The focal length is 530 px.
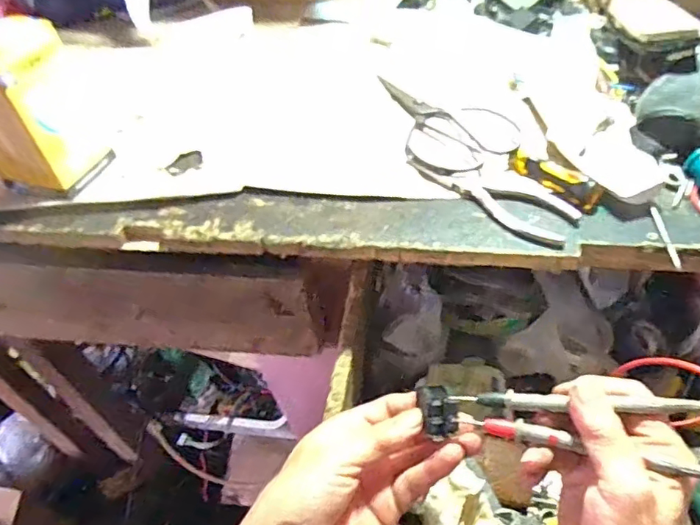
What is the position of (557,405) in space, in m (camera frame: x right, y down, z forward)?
(0.127, 0.087, 0.313)

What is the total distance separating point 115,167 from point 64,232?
7.7 cm

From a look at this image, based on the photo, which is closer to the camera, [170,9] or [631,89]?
[631,89]

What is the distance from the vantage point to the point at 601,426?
0.29 m

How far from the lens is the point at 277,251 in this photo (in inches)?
16.99

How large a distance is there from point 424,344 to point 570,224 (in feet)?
0.61

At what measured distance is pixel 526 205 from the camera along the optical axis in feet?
1.38

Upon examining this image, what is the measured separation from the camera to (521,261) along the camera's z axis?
1.307ft

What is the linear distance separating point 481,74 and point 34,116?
41.3 cm

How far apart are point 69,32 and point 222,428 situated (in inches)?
23.88

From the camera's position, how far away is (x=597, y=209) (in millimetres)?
416

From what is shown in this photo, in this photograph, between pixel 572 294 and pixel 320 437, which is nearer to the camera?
pixel 320 437

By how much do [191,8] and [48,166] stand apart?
1.087ft

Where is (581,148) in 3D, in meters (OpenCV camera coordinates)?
(0.207, -0.101, 0.450)

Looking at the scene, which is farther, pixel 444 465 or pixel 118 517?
pixel 118 517

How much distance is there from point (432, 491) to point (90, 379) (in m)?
0.78

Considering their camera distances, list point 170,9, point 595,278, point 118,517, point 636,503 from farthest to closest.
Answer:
1. point 118,517
2. point 170,9
3. point 595,278
4. point 636,503

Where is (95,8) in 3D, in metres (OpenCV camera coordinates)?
(-0.314, -0.319, 0.698)

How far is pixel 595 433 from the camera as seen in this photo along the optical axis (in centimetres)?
29.2

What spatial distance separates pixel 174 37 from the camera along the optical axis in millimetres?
674

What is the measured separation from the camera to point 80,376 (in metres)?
0.99

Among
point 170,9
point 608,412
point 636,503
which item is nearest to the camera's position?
point 636,503

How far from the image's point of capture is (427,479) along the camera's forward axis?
0.33 m
